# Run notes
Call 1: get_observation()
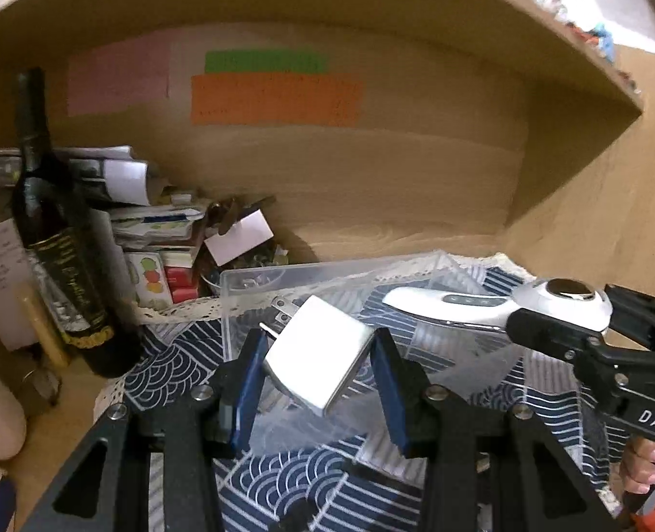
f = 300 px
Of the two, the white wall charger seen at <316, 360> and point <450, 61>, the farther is point <450, 61>.
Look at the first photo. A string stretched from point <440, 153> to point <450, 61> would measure 14.0 cm.
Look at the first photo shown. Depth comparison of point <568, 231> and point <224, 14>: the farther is point <568, 231>.
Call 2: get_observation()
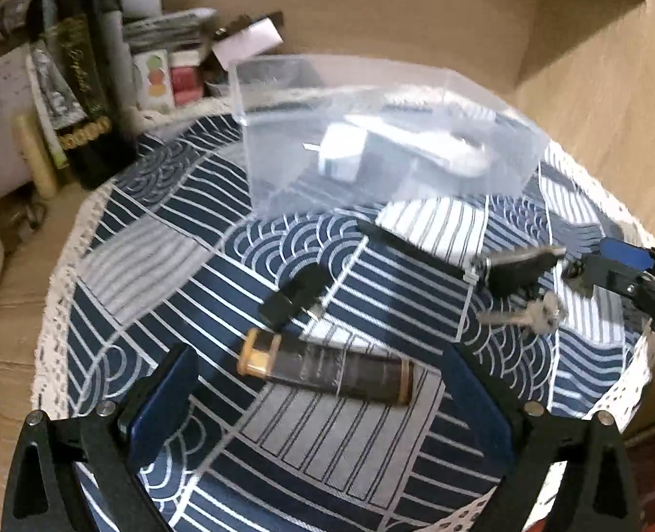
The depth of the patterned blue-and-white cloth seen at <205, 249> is 16.7 cm.
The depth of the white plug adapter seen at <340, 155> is 16.2 cm.
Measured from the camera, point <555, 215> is 23.7 cm away.
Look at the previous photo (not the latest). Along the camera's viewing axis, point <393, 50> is 29.1 cm out.
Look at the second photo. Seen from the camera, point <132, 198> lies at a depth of 19.1 cm.
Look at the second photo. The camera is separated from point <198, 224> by 17.8 cm.
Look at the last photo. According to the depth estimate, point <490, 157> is 19.5 cm from the camera.
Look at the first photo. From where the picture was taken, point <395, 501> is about 16.6 cm away.
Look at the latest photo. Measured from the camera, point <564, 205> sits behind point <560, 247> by 6.2 cm.
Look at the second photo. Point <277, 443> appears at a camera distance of 10.5 cm.
